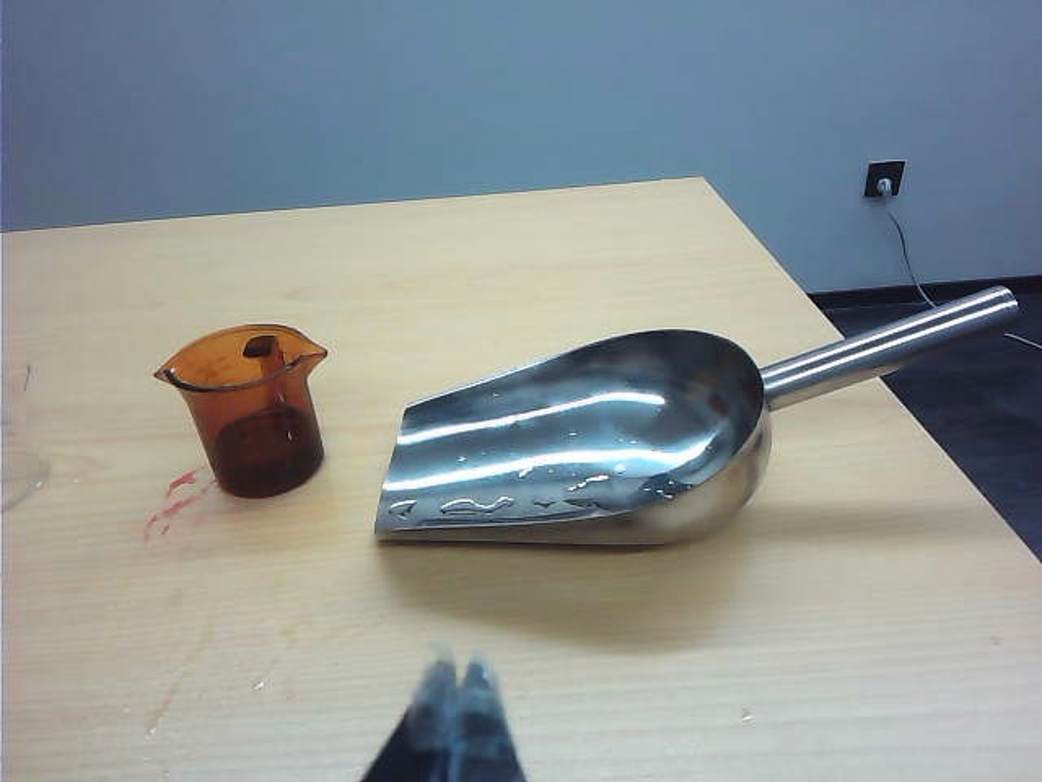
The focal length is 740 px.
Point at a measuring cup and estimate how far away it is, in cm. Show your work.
Position in the image: (266, 430)
Endpoints: (221, 330), (308, 478)
Size in pixels = sqrt((308 - 221)**2 + (478 - 330)**2) = 172 px
True size ~ 8.0 cm
Depth = focal length * true size / size in pixels = 740 * 8.0 / 172 = 34.4 cm
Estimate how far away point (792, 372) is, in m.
0.299
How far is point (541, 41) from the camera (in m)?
1.650
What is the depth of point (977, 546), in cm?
29.6
